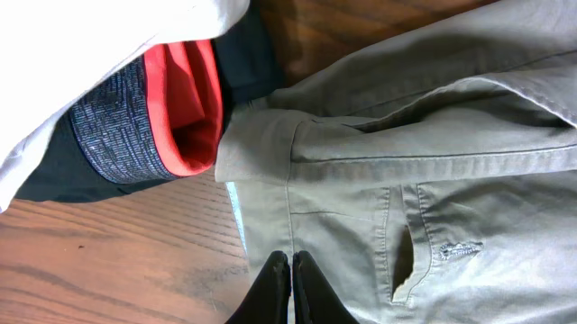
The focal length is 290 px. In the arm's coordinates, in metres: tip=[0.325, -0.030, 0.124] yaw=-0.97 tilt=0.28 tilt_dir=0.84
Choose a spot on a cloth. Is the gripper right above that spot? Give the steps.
Cloth: at (417, 140)
Spot straight below the gripper: (301, 175)
Error right in the image ≈ 0.081 m
Error up in the image ≈ 0.029 m
Image right, in the arm's axes = (cos(yaw), sin(yaw)) = (cos(-0.97), sin(-0.97)) = (0.565, -0.825)
Image up, in the arm's axes = (-sin(yaw), cos(yaw)) = (0.825, 0.565)
Move = error right × image right + error up × image up = 0.081 × (0.565, -0.825) + 0.029 × (0.825, 0.565) = (0.070, -0.050) m
Goal = tip + move = (0.325, -0.030) + (0.070, -0.050) = (0.395, -0.080) m
Length of the move = √(0.070² + (-0.050)²) = 0.086 m
Lined up (within 0.02 m)? 0.086 ≥ 0.02, so no
